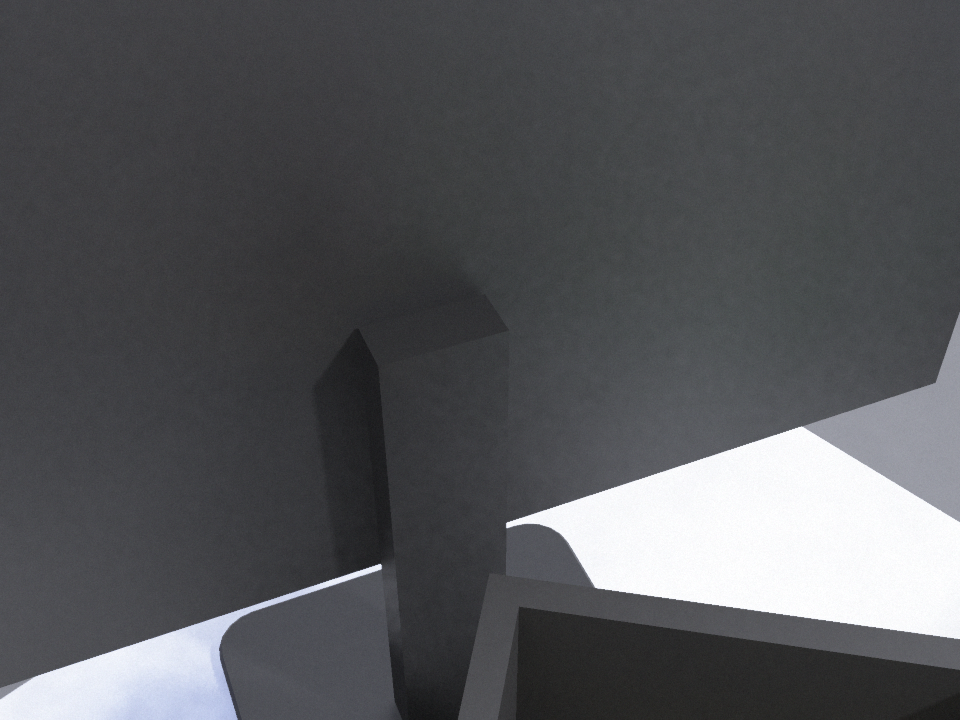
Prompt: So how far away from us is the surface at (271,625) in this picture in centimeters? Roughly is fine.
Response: It's about 69 centimetres away.

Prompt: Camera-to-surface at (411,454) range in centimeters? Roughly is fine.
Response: Maybe 50 centimetres.

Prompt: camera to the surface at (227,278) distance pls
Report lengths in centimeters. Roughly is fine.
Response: 44 centimetres or so.

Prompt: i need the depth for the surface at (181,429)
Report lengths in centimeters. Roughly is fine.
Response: Looks like 48 centimetres.

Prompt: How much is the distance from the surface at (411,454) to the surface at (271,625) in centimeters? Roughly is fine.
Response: Somewhere around 25 centimetres.

